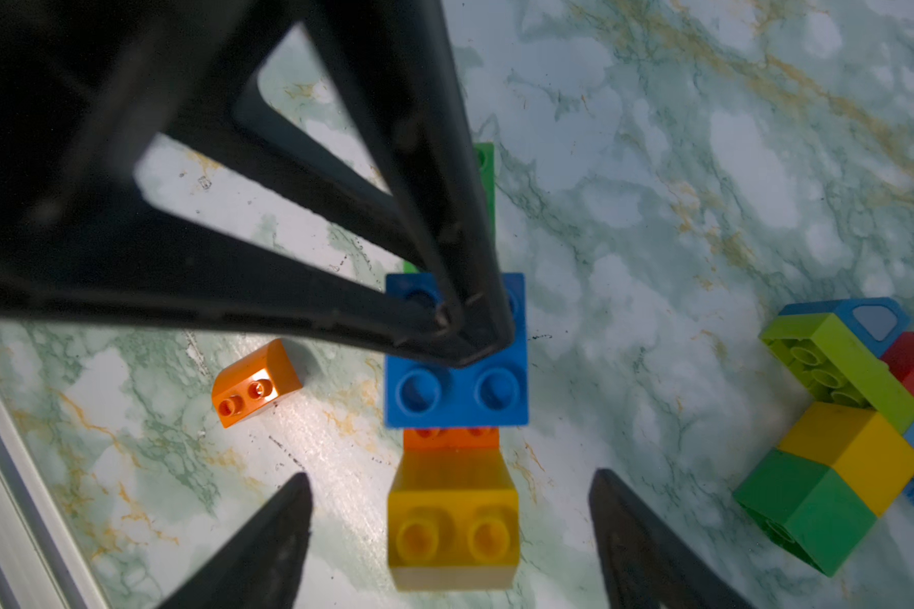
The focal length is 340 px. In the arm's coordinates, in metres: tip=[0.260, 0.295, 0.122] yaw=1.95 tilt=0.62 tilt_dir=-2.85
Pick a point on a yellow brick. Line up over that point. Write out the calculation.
Yellow brick: pixel (452, 525)
Spot straight below the gripper: (444, 491)
Error right in the image ≈ 0.000 m
Error up in the image ≈ 0.001 m
Image right, in the arm's axes = (cos(yaw), sin(yaw)) = (cos(1.95), sin(1.95)) = (-0.370, 0.929)
Image up, in the arm's axes = (-sin(yaw), cos(yaw)) = (-0.929, -0.370)
Move = error right × image right + error up × image up = 0.000 × (-0.370, 0.929) + 0.001 × (-0.929, -0.370) = (-0.001, 0.000) m
Goal = tip + move = (0.260, 0.295) + (-0.001, 0.000) = (0.259, 0.295) m
Distance to move = √((-0.001)² + 0.000²) = 0.001 m
Lined up to begin with (within 0.02 m)? 0.001 < 0.02, so yes
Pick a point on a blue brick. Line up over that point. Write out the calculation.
Blue brick: pixel (455, 390)
Spot straight below the gripper: (444, 491)
Error right in the image ≈ 0.001 m
Error up in the image ≈ 0.029 m
Image right, in the arm's axes = (cos(yaw), sin(yaw)) = (cos(1.95), sin(1.95)) = (-0.370, 0.929)
Image up, in the arm's axes = (-sin(yaw), cos(yaw)) = (-0.929, -0.370)
Move = error right × image right + error up × image up = 0.001 × (-0.370, 0.929) + 0.029 × (-0.929, -0.370) = (-0.027, -0.010) m
Goal = tip + move = (0.260, 0.295) + (-0.027, -0.010) = (0.233, 0.285) m
Distance to move = √((-0.027)² + (-0.010)²) = 0.029 m
Lined up to begin with (within 0.02 m)? 0.029 ≥ 0.02, so no
